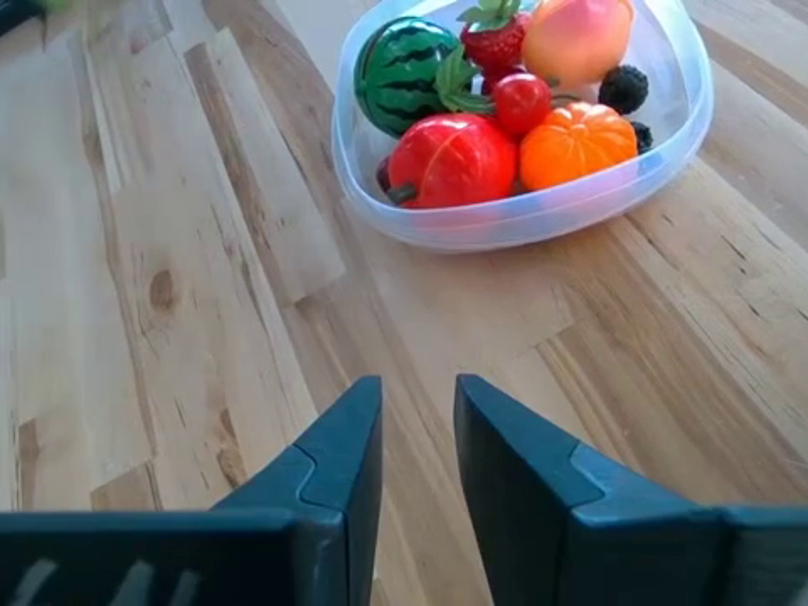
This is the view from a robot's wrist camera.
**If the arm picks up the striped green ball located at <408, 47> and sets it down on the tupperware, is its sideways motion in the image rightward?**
Yes.

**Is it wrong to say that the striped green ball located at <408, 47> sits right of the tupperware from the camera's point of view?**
Yes.

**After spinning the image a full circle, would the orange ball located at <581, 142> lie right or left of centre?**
Right.

